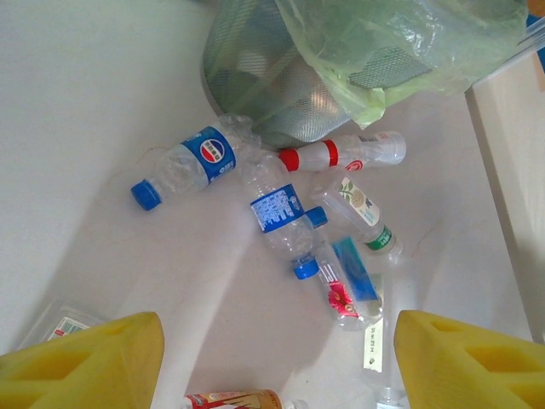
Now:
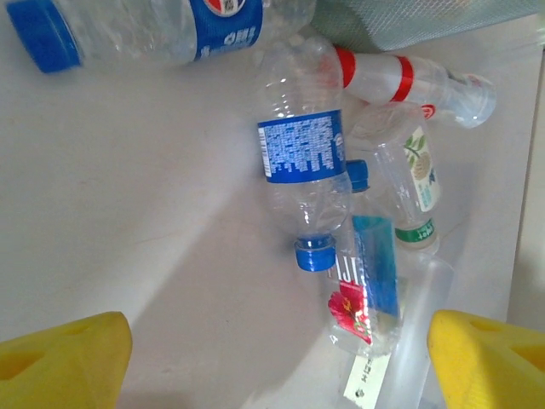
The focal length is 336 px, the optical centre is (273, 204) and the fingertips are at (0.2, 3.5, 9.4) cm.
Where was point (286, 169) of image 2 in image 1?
[269, 223]
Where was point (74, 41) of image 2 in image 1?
[157, 193]
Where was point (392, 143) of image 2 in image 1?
[330, 191]
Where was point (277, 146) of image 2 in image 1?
[261, 212]
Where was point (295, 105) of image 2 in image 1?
[264, 189]
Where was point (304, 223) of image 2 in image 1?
[290, 250]
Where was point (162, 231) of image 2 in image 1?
[212, 275]
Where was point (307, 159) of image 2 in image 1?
[278, 214]
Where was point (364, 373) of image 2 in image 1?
[371, 346]
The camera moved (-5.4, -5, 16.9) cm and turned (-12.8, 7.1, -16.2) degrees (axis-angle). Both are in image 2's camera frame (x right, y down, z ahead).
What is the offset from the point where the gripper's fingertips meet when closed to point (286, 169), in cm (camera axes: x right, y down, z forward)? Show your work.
Same point in image 1: (269, 223)
Lens distortion: small
Corrected for the turn = (269, 223) rotated by (12.8, -7.1, 16.2) degrees = (233, 140)
Parallax in x = 233 − 286 = -53 px
Pixels from centre = 233 − 273 = -40 px
Depth = (focal length × move right − pixels from centre × move ahead) / parallax = (336 × (-5.4) − (-40) × 16.9) / (-53) = (-1814.4 − (-676)) / (-53) = -1138.4 / (-53) = 21.5 cm
Right of the camera = (x − centre x) × depth / focal length = (286 − 273) × 21.5 / 336 = 0.8 cm
Down from the camera = (y − centre y) × depth / focal length = (169 − 204) × 21.5 / 336 = -2.2 cm
From the fingertips = (right, down, depth) − fingertips = (0.8, -2.2, 21.5) − (0.2, 3.5, 9.4) = (0.6, -5.7, 12.1) cm
Between the fingers? no
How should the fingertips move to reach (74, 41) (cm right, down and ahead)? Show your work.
Same point in image 1: (157, 193)
Lens distortion: small
Corrected for the turn = (157, 193) rotated by (12.8, -7.1, 16.2) degrees = (122, 72)
Parallax in x = 122 − 74 = 48 px
Pixels from centre = 122 − 273 = -151 px
Depth = (focal length × move right − pixels from centre × move ahead) / parallax = (336 × (-5.4) − (-151) × 16.9) / 48 = (-1814.4 − (-2551.9)) / 48 = 737.5 / 48 = 15.4 cm
Right of the camera ≈ -9.2 cm
Down from the camera ≈ -7.6 cm
From the fingertips = (right, down, depth) − fingertips = (-9.2, -7.6, 15.4) − (0.2, 3.5, 9.4) = (-9.4, -11.1, 6.0) cm
Between the fingers? no
